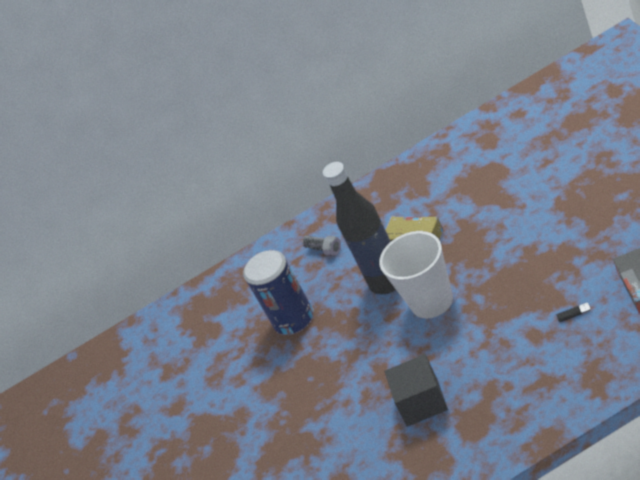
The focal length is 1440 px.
Relative to the camera, the bolt at (323,244) sits at a depth of 222 cm.
The distance between the camera and the box at (416,390) comes out to 191 cm.
The spot at pixel (263,221) has a depth from the camera of 257 cm.
